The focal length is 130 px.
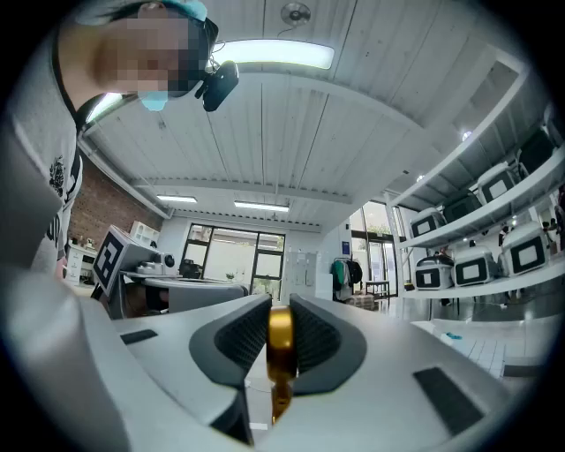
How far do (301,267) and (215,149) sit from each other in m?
3.187

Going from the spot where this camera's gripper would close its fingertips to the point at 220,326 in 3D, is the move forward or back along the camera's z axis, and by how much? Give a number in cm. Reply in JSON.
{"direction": "back", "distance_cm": 5.4}

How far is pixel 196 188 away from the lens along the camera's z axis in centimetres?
240.4

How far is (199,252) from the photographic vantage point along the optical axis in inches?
146.99

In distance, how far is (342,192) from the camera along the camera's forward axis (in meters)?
2.531

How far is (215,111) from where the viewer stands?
1.211 metres

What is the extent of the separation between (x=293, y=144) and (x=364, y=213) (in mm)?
4131

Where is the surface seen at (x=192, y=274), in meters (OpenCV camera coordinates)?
(-1.764, 0.960, 2.257)

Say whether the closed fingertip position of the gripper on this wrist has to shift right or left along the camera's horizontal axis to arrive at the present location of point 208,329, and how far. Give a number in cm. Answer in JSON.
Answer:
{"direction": "left", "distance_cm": 2.8}

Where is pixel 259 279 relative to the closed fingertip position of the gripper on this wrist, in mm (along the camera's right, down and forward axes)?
(-638, 1482, 3565)

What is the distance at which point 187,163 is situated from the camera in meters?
1.989

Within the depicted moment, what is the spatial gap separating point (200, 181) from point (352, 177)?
2.915 metres

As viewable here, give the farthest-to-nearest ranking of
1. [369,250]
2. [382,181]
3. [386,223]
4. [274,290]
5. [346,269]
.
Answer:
1. [386,223]
2. [369,250]
3. [274,290]
4. [346,269]
5. [382,181]

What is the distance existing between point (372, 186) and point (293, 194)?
1.450 m

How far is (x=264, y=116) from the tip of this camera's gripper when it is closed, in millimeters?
1836

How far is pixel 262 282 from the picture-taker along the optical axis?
3.644 metres

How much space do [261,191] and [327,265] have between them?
2.710 m

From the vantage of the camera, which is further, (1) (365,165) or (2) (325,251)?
(2) (325,251)

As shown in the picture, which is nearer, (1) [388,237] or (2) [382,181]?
(2) [382,181]

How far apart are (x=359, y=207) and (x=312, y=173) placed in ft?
4.070

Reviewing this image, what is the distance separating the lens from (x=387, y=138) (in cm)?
131.3

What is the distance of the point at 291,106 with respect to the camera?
1.184 metres

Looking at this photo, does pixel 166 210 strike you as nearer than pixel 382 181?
No

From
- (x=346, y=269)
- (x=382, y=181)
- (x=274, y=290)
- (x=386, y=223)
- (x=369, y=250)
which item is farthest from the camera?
(x=386, y=223)

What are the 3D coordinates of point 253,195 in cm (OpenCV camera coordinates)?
(-63.3, -68.6, 287.9)

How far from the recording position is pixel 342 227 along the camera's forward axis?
4140mm

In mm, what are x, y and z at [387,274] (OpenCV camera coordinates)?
(3448, 1601, 3577)
